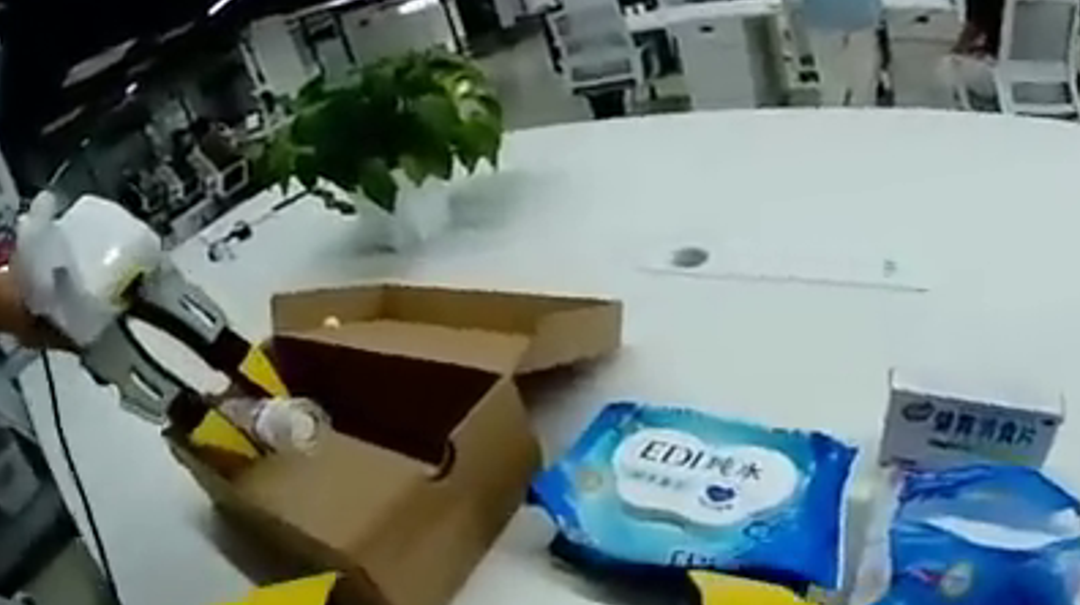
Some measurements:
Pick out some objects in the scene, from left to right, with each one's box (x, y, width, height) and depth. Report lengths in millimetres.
1. green potted plant: [265, 49, 237, 199]; 746 mm
2. blue tissue pack: [532, 403, 324, 186]; 308 mm
3. office chair: [551, 5, 95, 112]; 3120 mm
4. small white box: [878, 371, 186, 98]; 268 mm

